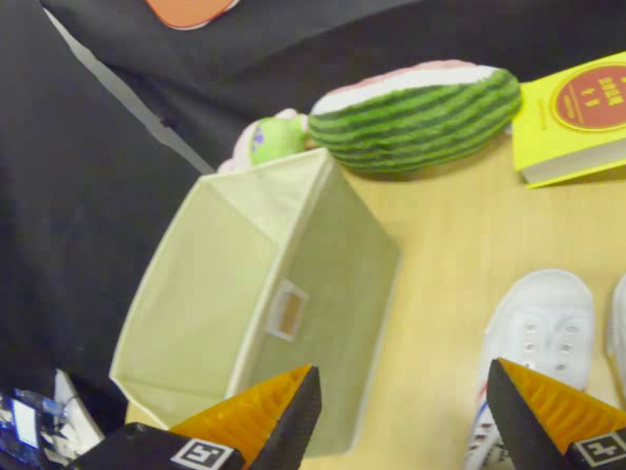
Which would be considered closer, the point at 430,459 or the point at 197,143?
the point at 430,459

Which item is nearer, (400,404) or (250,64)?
(400,404)

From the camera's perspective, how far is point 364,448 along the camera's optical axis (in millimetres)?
252

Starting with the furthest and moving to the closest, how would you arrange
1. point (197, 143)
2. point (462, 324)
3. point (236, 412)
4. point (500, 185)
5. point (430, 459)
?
point (197, 143) > point (500, 185) > point (462, 324) > point (430, 459) > point (236, 412)

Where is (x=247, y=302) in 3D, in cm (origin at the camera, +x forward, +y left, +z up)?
(41.7, 8.5, -9.5)

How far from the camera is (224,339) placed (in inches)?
15.05

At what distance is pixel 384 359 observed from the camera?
30.2 cm

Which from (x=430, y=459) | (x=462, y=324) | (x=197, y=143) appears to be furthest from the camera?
(x=197, y=143)

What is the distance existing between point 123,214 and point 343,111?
79.4 centimetres

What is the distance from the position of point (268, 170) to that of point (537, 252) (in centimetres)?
28.3

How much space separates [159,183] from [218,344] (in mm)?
754

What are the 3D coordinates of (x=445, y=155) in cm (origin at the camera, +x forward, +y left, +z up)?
(36.8, -15.2, 10.9)

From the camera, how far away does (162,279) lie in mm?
330

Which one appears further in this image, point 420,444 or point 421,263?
point 421,263

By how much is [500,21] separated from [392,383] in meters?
0.626

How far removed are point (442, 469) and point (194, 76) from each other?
971 mm

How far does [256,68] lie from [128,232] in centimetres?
63.4

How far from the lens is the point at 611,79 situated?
0.233 meters

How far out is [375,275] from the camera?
1.058 feet

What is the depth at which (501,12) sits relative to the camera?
0.376m

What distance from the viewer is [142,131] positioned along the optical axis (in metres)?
0.876

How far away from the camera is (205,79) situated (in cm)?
75.2

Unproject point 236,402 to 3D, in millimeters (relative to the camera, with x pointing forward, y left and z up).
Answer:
(114, 34, -72)
